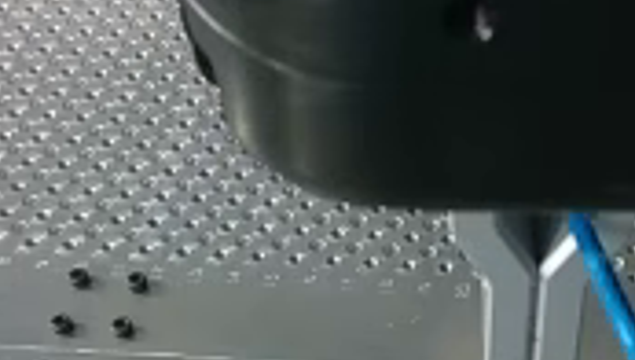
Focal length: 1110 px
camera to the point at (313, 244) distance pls Its depth is about 23.6 inches.
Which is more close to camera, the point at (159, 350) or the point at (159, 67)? Pretty sure it's the point at (159, 350).
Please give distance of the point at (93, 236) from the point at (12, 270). Looks like 1.7 inches.
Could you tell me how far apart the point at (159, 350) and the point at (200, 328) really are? Close to 0.9 inches.
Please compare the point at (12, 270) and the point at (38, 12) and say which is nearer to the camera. the point at (12, 270)
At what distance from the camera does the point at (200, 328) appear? Approximately 22.2 inches.
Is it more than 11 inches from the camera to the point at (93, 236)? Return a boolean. true
